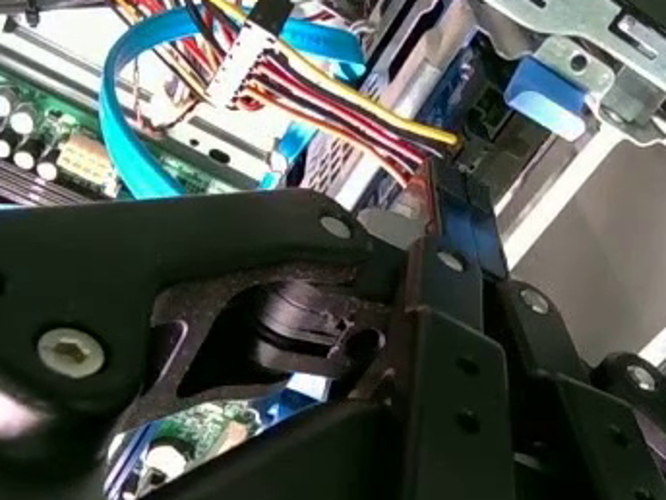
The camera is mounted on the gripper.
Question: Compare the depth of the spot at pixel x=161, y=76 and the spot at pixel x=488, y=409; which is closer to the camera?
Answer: The spot at pixel x=488, y=409.

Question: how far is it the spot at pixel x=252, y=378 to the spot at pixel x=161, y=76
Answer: Approx. 8.7 in.

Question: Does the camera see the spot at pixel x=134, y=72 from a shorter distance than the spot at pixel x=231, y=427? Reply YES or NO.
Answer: YES.

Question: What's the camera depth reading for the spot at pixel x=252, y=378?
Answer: Approx. 4.3 in.

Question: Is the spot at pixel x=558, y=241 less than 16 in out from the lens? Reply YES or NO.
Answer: YES.

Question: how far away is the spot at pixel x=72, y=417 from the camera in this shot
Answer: Approx. 2.7 in.

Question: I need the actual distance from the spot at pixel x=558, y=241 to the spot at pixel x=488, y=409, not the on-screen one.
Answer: Approx. 8.2 in.

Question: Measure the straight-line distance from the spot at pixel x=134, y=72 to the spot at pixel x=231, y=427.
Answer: Approx. 7.3 in.

